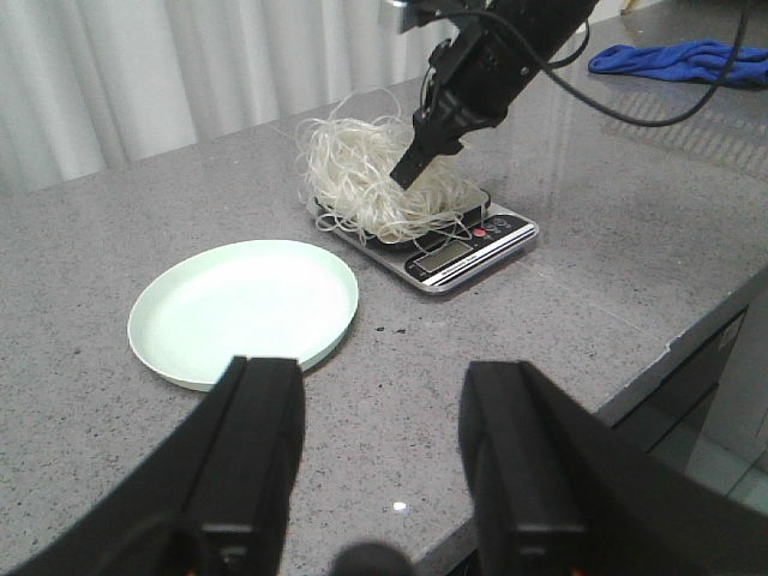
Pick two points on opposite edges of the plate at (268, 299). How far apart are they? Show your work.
True size ≈ 18.0 cm
Edges: (129, 336), (357, 287)
Size in the image = √((357 - 129)² + (336 - 287)²) = 233 px
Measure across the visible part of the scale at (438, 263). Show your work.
True size ≈ 15.6 cm
Edges: (379, 263), (535, 223)
Size in the image = √((535 - 379)² + (263 - 223)²) = 161 px
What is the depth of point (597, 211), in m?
0.615
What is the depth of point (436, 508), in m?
0.343
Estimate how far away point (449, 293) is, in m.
0.510
